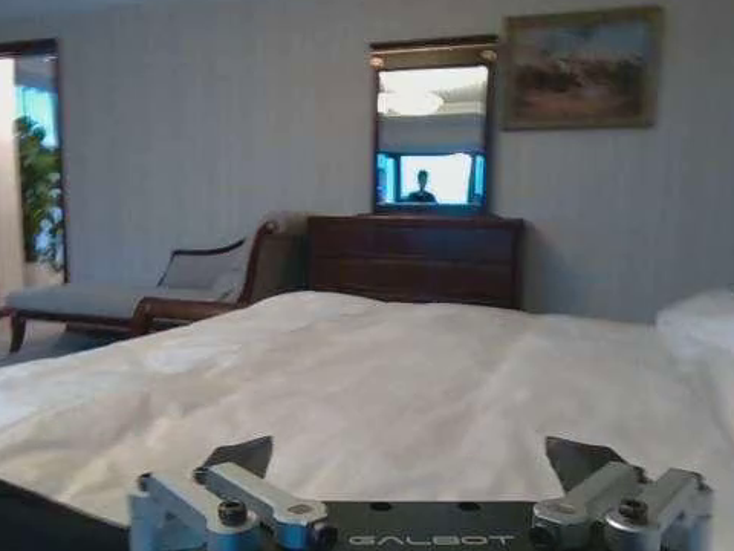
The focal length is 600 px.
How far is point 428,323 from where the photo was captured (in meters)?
1.207

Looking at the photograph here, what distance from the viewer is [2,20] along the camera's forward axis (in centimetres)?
445.8

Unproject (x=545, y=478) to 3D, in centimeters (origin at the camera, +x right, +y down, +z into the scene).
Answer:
(15.3, 17.4, 50.0)

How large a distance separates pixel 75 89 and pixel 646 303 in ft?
13.099

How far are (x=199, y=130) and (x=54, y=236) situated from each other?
2.227 meters

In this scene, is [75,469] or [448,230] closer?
[75,469]

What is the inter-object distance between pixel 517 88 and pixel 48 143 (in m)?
3.857

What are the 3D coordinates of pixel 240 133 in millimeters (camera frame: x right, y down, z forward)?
(-807, -903, 3922)

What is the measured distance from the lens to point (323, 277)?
3.277 metres

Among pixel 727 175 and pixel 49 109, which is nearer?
pixel 727 175

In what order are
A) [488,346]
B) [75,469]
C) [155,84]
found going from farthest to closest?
[155,84] > [488,346] > [75,469]

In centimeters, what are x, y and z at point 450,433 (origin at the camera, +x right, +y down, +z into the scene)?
(8.3, 15.9, 58.8)

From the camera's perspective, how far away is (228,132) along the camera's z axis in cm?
394.9

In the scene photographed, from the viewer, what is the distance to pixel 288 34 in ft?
12.382

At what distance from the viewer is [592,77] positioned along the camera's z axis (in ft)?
10.644

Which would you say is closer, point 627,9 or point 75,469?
point 75,469

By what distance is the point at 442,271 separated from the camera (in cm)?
306.8

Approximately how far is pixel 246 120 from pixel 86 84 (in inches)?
50.43

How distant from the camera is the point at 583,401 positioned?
0.675m

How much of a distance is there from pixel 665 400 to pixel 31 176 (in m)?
5.722

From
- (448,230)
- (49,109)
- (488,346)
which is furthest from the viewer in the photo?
(49,109)

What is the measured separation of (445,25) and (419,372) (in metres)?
3.097

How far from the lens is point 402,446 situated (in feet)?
1.819
